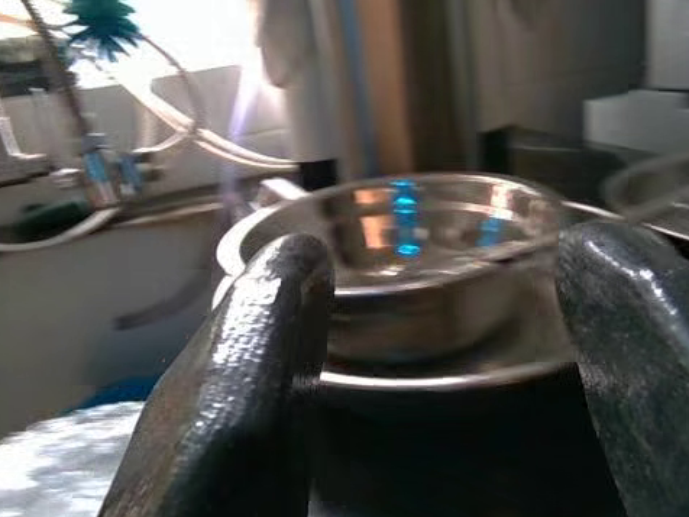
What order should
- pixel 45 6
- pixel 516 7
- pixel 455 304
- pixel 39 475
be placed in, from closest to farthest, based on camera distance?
1. pixel 39 475
2. pixel 455 304
3. pixel 45 6
4. pixel 516 7

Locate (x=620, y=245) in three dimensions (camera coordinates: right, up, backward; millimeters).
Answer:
(39, 2, -81)

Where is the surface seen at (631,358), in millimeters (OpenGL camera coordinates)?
(36, -13, -73)

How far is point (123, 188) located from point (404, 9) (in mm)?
237

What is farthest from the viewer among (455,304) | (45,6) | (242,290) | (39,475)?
(45,6)

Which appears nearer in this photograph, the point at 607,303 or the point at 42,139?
the point at 607,303

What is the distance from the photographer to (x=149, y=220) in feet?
1.891

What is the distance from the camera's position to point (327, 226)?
0.299 metres

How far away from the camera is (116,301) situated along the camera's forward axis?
59.8 centimetres

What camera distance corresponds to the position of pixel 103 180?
0.419m

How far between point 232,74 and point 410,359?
0.451 m

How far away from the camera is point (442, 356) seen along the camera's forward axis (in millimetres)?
229

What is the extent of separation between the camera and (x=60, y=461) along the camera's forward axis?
178mm

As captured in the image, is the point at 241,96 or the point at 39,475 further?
the point at 241,96

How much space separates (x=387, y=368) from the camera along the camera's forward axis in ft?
0.741

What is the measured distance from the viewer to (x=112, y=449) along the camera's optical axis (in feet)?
0.589

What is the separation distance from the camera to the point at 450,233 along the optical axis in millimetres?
287

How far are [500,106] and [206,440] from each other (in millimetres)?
527

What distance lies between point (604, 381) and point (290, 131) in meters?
0.463

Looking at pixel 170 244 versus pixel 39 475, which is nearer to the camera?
pixel 39 475

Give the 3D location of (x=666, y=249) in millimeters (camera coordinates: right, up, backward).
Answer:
(43, 1, -77)

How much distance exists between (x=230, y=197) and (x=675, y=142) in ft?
1.371

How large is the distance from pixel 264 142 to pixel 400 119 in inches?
9.65
